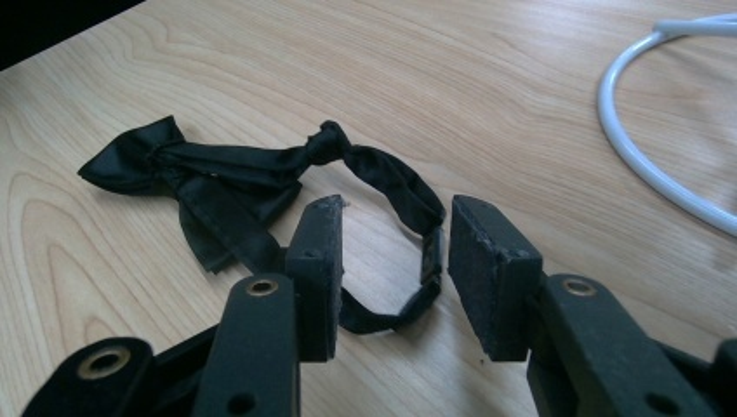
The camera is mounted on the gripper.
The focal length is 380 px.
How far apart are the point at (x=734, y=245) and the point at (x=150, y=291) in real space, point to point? 7.4 inches
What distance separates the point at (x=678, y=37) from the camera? 6.8 inches
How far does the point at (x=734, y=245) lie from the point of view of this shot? 4.3 inches
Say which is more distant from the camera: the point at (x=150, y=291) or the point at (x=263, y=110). the point at (x=263, y=110)
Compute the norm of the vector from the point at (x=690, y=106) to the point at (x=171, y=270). 8.2 inches
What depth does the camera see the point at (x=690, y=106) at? 5.7 inches
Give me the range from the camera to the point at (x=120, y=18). 12.0 inches
